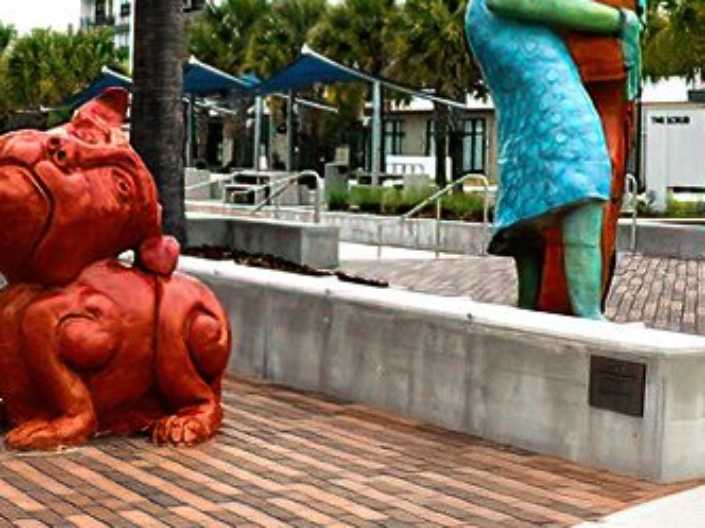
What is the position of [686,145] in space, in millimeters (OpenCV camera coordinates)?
(6486, -2334, 33107)

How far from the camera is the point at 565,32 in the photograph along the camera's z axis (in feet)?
23.5

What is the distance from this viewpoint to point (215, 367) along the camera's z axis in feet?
20.3

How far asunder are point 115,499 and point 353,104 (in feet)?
131

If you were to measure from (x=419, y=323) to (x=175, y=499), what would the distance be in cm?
202

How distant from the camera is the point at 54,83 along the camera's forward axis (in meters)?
55.7

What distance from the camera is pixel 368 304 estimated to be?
724cm

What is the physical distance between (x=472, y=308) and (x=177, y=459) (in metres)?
1.58

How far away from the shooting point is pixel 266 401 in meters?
7.26

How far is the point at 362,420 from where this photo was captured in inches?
268

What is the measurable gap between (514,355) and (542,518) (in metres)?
1.36

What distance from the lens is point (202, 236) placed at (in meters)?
15.7

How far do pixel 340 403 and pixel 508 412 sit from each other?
1237mm

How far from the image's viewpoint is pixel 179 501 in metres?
5.02

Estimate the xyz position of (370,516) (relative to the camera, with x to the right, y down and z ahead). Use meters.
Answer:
(0.05, 0.72, 4.91)

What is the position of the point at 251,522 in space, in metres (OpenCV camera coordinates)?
(-0.28, 0.72, 4.76)

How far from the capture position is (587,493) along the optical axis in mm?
5368
